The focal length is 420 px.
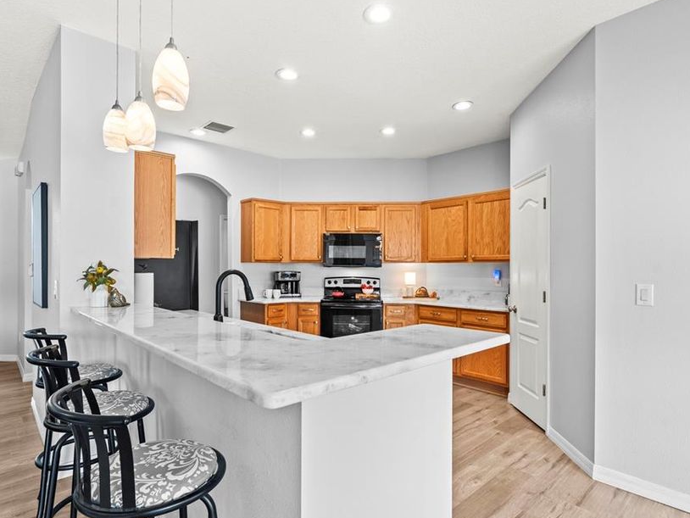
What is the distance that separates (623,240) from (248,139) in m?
3.94

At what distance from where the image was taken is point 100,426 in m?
1.07

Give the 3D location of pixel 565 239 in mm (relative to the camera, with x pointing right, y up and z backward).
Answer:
(1502, 133, -2864)

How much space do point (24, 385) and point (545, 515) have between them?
16.5ft

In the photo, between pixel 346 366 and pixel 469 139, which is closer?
pixel 346 366

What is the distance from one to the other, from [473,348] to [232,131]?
4075mm

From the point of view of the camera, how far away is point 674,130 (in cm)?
224

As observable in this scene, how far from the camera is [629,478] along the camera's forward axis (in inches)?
92.9

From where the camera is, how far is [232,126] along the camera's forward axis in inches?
178

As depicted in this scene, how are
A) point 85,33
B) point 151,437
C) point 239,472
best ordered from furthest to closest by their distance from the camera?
1. point 85,33
2. point 151,437
3. point 239,472

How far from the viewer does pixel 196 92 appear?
11.9 ft

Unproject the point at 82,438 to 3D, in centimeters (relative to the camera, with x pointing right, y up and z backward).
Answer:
(-71, -49, -115)

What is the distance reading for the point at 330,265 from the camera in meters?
5.61

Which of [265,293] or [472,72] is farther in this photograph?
[265,293]

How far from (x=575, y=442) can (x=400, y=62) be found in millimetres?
2837

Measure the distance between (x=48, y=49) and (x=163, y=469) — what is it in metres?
3.00

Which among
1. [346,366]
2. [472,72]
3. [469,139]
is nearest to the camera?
[346,366]

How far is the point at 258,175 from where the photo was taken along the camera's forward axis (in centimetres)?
567

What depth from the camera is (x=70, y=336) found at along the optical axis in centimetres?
258

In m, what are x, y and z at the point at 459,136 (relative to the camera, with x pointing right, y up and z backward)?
(1.30, 1.37, -4.78)

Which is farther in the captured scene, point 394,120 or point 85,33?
point 394,120

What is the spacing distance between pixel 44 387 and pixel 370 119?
3.43m

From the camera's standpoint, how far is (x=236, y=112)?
4082 mm
